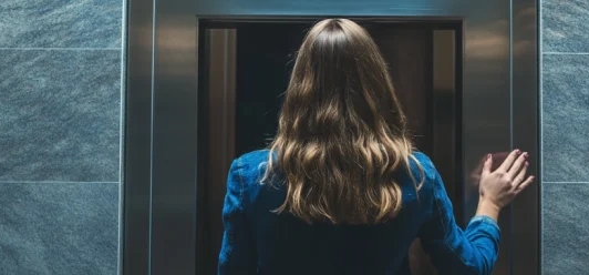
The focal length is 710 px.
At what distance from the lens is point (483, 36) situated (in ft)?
8.91

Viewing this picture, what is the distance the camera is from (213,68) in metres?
2.84

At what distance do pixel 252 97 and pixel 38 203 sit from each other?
0.89m

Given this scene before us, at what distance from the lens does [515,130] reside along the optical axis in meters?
2.67

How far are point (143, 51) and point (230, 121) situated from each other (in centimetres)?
43

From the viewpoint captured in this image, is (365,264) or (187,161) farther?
(187,161)

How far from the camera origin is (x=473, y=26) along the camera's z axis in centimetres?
272

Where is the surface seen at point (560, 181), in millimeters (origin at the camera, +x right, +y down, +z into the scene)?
(986, 162, 2582)

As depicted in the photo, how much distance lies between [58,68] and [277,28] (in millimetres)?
839

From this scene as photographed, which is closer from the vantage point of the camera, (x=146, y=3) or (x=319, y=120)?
(x=319, y=120)

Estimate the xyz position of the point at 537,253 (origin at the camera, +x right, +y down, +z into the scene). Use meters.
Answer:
(0.91, 0.43, 2.62)

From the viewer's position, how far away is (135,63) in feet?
8.95

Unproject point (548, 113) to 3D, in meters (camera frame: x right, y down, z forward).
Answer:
(0.95, -0.09, 2.60)

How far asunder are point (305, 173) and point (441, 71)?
4.43ft

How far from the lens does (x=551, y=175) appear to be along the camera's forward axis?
259cm

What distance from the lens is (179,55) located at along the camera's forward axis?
279cm

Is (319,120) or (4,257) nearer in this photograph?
(319,120)

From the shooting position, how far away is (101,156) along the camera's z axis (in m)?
2.69

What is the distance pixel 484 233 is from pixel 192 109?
4.50 feet

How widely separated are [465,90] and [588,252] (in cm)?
75

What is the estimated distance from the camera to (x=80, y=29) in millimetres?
2712
